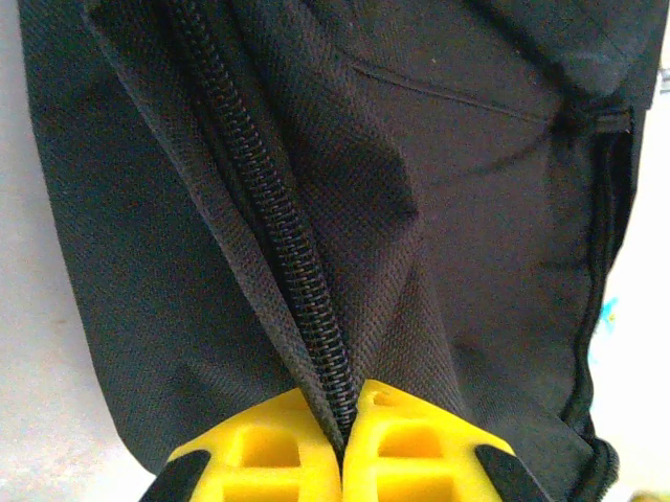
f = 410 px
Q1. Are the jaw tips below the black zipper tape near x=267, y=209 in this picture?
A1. Yes.

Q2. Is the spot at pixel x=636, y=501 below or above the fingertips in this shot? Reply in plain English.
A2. In the shot, the spot at pixel x=636, y=501 is below the fingertips.

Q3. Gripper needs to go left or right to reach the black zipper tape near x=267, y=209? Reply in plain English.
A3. From what I can see, left.

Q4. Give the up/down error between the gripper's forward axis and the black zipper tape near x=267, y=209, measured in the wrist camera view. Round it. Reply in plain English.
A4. 4cm up in the tool frame.

